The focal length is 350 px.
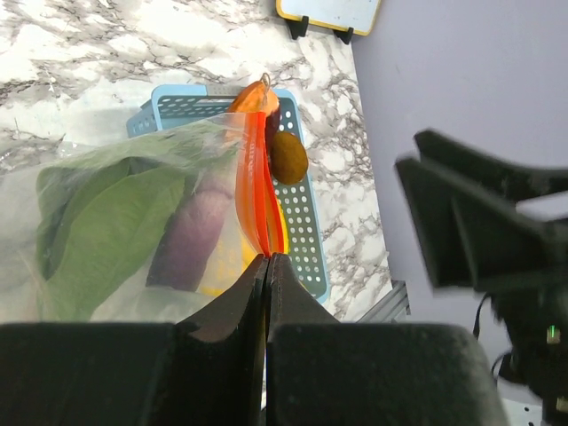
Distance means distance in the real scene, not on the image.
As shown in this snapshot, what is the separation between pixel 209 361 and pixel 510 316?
0.243 metres

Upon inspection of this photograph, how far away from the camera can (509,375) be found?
10.17 inches

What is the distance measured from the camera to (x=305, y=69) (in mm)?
619

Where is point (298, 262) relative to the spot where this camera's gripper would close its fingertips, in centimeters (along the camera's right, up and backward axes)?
(2.4, -4.8, -37.1)

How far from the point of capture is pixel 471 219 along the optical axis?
0.187m

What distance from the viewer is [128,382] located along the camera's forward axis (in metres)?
0.030

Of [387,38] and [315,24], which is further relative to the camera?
[387,38]

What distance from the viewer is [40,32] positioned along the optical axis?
32.8 centimetres

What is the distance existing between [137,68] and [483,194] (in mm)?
382

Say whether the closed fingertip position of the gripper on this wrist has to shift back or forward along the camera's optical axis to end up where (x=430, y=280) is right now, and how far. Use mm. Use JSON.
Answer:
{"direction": "forward", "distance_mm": 56}

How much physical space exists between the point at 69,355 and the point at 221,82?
499 millimetres

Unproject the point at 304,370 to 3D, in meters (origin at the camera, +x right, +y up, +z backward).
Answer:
(0.002, -0.013, -0.030)

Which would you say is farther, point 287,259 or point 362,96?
point 362,96

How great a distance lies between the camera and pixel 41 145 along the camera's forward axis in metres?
0.325

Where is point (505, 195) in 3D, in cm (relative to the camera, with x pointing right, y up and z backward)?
(15.7, 1.6, -24.9)

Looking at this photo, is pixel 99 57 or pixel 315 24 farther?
pixel 315 24

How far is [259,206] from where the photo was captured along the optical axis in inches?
6.13

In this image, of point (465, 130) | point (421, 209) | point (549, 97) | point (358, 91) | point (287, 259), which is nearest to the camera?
point (287, 259)

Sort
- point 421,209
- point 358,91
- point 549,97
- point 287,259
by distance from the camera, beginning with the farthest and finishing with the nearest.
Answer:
point 358,91 → point 549,97 → point 421,209 → point 287,259

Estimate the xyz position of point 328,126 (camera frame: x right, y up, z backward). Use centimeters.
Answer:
(7.9, 17.5, -66.6)

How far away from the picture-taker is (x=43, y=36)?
33.0 centimetres

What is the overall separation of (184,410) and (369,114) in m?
0.823

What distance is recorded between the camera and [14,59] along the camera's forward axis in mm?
313

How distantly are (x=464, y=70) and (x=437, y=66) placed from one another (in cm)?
5.3

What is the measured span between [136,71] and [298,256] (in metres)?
0.320

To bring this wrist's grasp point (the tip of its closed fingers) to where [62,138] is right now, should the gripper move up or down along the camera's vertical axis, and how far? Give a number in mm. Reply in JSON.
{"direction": "up", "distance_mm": 96}

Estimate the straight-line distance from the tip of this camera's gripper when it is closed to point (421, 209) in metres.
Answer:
0.099
